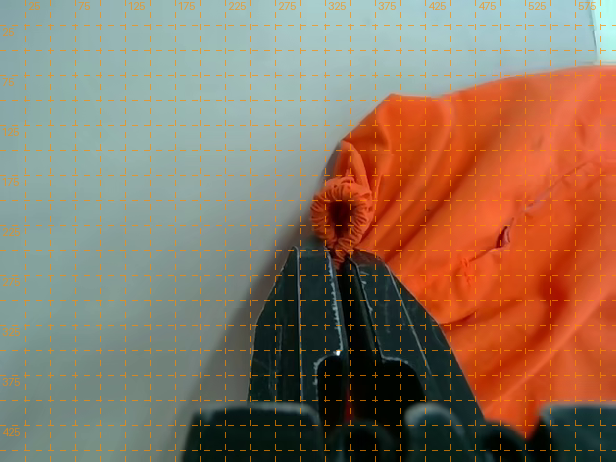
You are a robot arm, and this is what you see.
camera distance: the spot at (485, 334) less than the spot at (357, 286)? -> Nope
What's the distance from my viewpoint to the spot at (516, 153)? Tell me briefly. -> Roughly 13.6 cm from the viewpoint.
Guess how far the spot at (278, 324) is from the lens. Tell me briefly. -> Somewhere near 6.5 cm.
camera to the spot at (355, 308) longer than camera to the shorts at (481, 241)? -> Nope
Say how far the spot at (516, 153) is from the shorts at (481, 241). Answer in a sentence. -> They're about 3.7 cm apart.
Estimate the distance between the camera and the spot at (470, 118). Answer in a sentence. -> I'd estimate 13.6 cm.
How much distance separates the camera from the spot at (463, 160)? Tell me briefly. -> 12.9 cm.
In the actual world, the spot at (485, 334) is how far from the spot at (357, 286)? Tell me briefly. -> Around 7.2 cm, point to point.
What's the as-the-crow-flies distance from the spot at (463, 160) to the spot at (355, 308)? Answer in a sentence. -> It comes to 8.5 cm.
